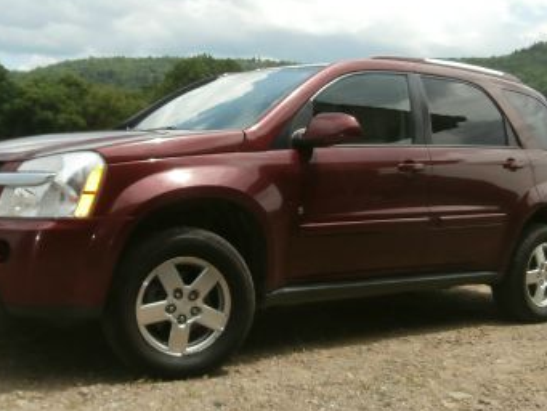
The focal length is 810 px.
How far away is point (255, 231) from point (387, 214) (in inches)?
36.6

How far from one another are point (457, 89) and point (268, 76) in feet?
4.50

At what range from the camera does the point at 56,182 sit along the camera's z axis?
12.0 ft

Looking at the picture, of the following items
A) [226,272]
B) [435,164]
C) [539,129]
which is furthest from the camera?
[539,129]

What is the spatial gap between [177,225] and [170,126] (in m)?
0.88

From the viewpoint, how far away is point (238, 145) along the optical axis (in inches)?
163

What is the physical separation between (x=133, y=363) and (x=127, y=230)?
63 centimetres

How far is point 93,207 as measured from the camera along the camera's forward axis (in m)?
3.65

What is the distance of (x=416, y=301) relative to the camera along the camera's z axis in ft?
21.3

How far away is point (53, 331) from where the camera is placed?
188 inches

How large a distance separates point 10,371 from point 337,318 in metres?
2.41

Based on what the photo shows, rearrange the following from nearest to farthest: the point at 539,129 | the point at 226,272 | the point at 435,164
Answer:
the point at 226,272
the point at 435,164
the point at 539,129

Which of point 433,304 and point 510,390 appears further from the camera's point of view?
point 433,304

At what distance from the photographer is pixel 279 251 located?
4258 millimetres

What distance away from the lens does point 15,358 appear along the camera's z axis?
415 cm

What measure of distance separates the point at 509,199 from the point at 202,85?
220cm

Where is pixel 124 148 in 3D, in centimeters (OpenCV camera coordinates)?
(-71, -27, 380)

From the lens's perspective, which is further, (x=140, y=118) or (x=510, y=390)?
(x=140, y=118)

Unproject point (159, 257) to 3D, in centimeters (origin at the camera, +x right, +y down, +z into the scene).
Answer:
(-53, 24, 376)

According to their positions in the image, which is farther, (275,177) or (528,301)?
(528,301)

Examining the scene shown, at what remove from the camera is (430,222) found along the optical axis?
4981 millimetres

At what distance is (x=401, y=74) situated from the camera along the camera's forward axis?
5.06 meters

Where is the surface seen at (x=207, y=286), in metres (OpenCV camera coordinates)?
(-0.32, 0.39, 3.93)
